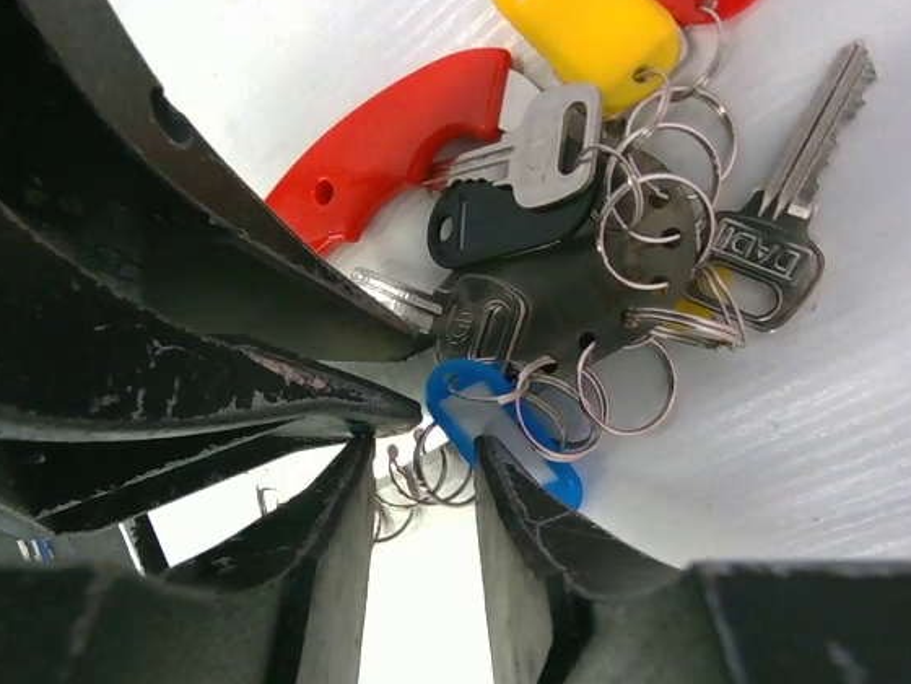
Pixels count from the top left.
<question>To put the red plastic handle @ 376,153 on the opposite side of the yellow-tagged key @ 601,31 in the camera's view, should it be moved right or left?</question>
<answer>right</answer>
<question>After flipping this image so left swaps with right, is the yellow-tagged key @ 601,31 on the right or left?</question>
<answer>left</answer>
